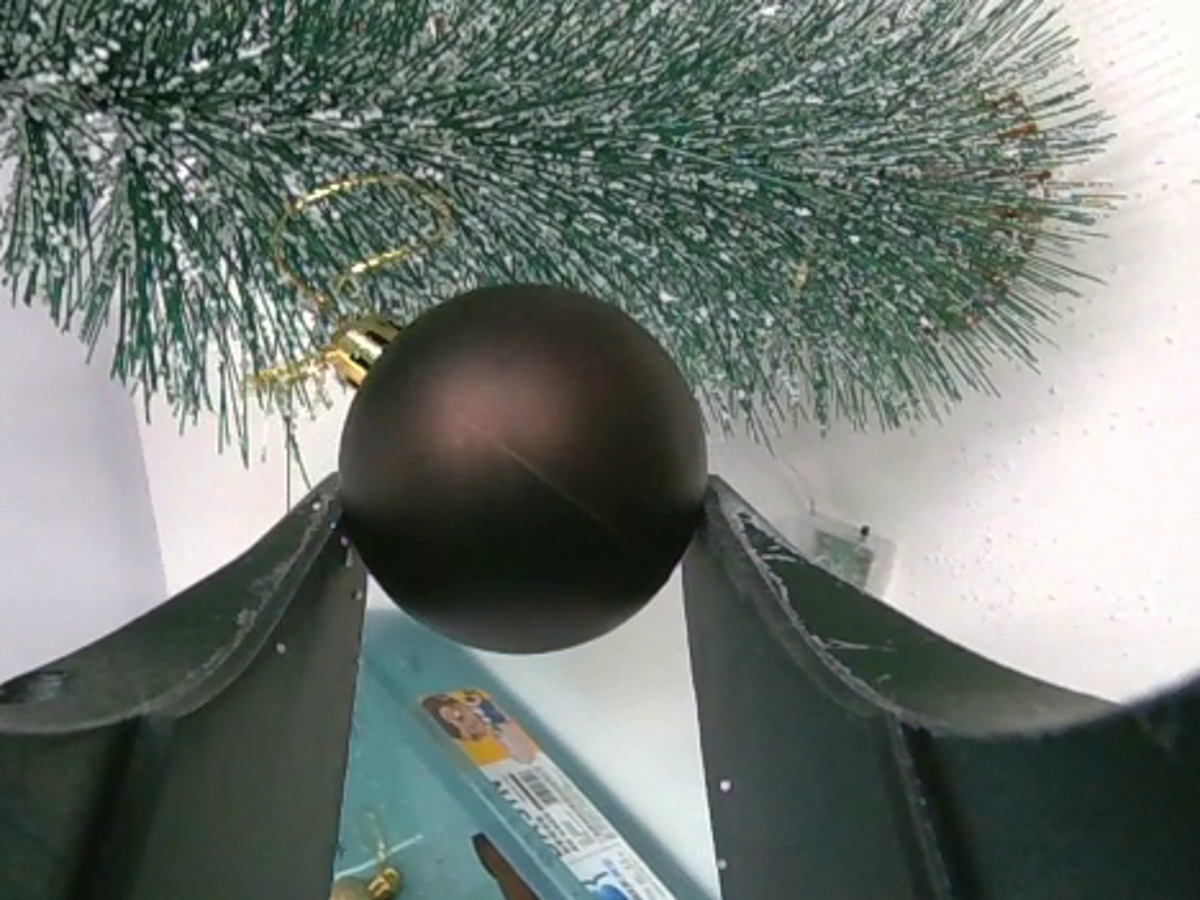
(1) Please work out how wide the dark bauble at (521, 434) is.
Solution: 4.7 cm
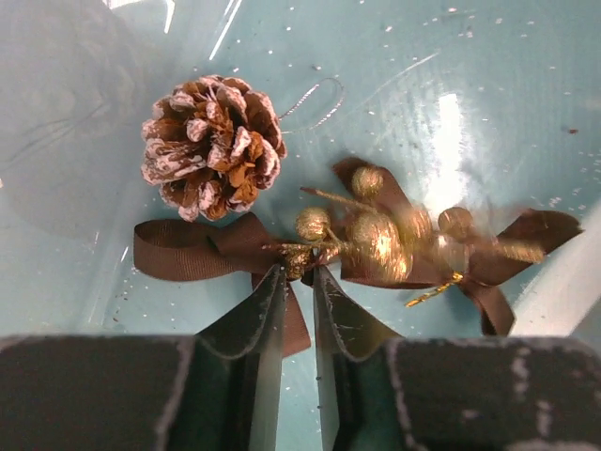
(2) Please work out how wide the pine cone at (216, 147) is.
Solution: 4.3 cm
